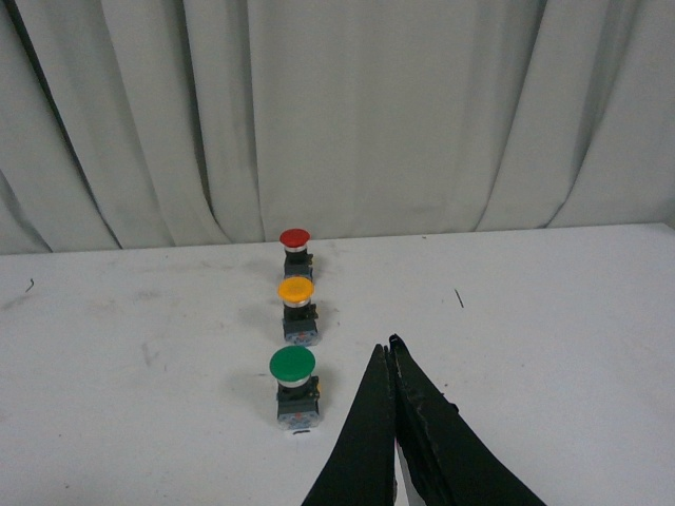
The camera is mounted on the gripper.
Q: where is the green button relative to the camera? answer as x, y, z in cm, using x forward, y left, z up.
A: (34.3, 3.8, -8.7)
